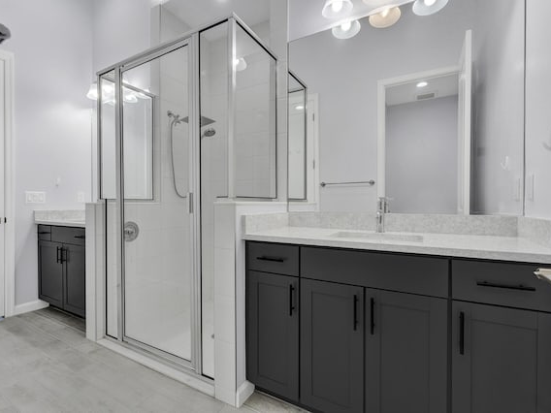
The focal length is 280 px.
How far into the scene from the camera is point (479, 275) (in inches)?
42.2

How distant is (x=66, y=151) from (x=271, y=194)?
8.29 ft

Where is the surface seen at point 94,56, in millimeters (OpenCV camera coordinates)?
(-2145, -1774, 3285)

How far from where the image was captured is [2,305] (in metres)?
2.58

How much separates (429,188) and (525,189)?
0.42 m

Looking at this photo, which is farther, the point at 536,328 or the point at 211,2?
the point at 211,2

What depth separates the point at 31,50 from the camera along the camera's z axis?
278 centimetres

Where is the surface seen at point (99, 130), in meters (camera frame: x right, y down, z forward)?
(-1.41, -0.61, 2.21)

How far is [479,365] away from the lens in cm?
107

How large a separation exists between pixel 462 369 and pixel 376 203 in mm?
949

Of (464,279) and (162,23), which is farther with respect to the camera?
(162,23)

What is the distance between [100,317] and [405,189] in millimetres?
2407

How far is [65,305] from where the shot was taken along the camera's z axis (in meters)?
2.57

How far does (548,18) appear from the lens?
1.17 metres

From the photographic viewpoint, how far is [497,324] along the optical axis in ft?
3.42

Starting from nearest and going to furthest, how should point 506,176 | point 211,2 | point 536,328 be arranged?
point 536,328
point 506,176
point 211,2

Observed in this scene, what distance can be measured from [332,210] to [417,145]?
2.11 feet

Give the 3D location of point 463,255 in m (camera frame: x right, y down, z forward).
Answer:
(0.71, 0.18, 1.09)

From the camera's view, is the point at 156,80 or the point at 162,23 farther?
the point at 162,23

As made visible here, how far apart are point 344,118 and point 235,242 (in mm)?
1093

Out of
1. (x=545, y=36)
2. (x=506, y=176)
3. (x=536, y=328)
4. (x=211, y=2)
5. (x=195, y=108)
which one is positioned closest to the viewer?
(x=536, y=328)

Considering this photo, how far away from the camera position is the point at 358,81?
6.05 feet

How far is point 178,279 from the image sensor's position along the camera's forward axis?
183 cm
